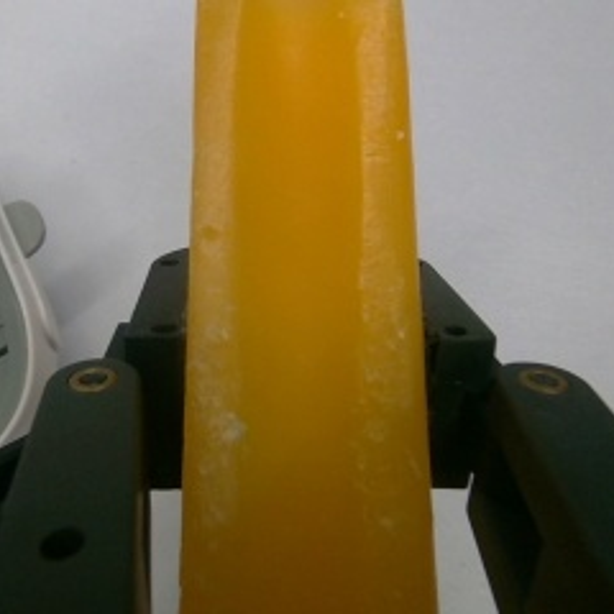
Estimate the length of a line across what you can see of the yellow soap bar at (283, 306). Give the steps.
Physical span: about 3.1 cm
Endpoints: (190, 306), (418, 306)
Apparent span = 418 - 190 = 228 px
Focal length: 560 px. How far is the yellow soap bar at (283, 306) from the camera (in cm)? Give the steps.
Distance from the camera = focal length * physical span / apparent span = 560 * 3.1 / 228 = 7.6 cm
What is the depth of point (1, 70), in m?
0.241
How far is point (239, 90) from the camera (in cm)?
8.0
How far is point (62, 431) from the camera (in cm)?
6.6
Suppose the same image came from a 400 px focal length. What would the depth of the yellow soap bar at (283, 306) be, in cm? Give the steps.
Distance from the camera = focal length * physical span / apparent span = 400 * 3.1 / 228 = 5.4 cm
